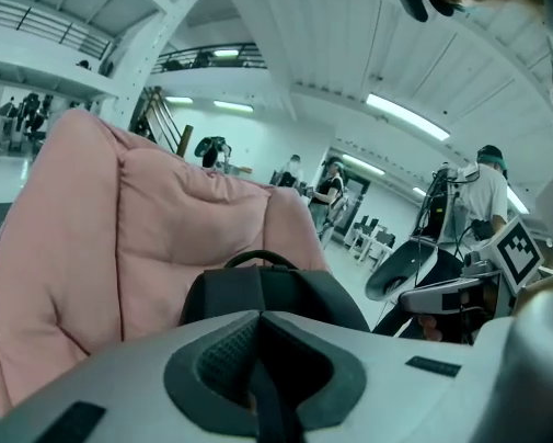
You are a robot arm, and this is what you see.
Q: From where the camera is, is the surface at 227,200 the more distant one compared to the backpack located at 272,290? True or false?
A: True.
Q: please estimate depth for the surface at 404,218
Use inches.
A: The distance from the camera to the surface at 404,218 is 175.0 inches.
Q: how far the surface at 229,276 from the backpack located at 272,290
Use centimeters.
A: The direct distance between the surface at 229,276 and the backpack located at 272,290 works out to 6.5 centimeters.
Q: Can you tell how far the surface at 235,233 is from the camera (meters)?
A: The depth of the surface at 235,233 is 0.361 meters.
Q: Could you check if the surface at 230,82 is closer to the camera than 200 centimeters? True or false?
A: False.
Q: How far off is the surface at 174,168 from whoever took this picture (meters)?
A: The camera is separated from the surface at 174,168 by 0.266 meters.
